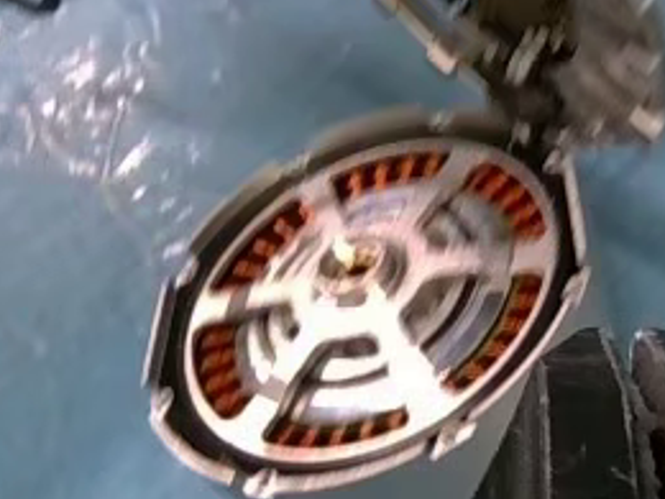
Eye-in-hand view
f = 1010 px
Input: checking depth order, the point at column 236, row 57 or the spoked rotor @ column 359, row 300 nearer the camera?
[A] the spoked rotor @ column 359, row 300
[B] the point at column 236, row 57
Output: [A] the spoked rotor @ column 359, row 300
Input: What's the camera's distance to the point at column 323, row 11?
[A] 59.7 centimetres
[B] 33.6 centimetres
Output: [B] 33.6 centimetres
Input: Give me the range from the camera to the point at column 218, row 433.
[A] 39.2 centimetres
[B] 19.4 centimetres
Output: [B] 19.4 centimetres
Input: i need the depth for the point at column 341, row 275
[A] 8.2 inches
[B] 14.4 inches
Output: [A] 8.2 inches
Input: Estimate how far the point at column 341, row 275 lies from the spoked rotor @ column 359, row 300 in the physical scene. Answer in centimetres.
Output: 0.9 centimetres
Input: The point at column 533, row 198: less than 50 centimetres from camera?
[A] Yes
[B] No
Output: [A] Yes
